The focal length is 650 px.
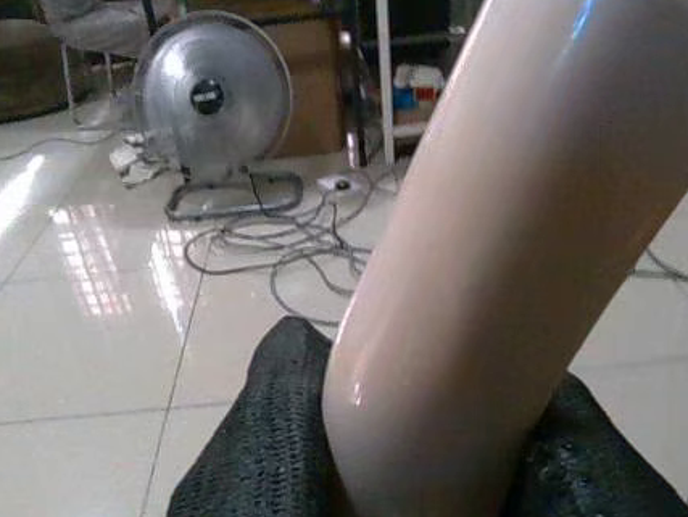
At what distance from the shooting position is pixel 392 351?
65 mm

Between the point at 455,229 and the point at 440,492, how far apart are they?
0.028m

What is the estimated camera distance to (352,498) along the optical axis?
0.232ft

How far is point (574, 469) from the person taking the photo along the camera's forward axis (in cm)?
6.2

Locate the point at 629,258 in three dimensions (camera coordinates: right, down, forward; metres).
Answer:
(0.030, 0.000, 0.068)

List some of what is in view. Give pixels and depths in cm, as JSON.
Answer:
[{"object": "dustpan handle", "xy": [537, 211], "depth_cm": 5.9}]

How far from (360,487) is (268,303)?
4.413 feet

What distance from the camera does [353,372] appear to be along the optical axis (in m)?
0.069

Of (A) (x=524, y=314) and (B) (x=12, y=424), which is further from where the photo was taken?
(B) (x=12, y=424)

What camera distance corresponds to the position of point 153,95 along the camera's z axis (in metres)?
1.678

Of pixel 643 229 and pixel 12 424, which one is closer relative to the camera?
pixel 643 229

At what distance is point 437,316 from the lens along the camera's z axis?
0.063 metres

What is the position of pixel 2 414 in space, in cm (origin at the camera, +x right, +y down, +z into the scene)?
(-62.4, 28.6, 116.9)

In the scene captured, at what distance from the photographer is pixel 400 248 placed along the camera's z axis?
6.9 centimetres

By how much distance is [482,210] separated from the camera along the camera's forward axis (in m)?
0.062

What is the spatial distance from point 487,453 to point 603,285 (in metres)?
0.021
